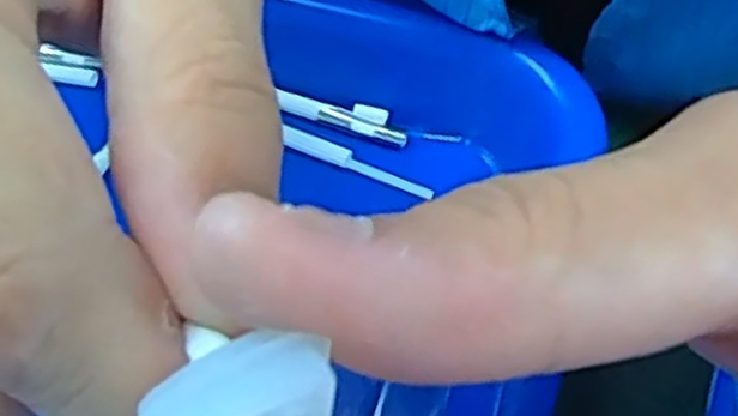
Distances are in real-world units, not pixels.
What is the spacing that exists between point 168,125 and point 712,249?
0.056 meters

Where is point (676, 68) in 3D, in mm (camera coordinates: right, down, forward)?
(70, -33, 226)

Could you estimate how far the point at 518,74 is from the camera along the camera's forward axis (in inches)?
8.76

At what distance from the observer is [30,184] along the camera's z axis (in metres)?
0.086

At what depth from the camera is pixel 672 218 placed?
9.2 cm

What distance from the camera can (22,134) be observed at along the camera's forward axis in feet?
0.288

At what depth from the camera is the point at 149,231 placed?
9.3 cm

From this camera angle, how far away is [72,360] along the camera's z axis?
0.274ft

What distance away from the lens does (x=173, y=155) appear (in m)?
0.097

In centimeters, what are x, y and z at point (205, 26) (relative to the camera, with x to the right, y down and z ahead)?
(-1.9, -2.1, 10.7)

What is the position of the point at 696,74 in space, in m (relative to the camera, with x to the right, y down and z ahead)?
(0.074, -0.031, 0.224)

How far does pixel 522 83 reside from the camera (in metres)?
0.222

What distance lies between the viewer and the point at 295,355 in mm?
79
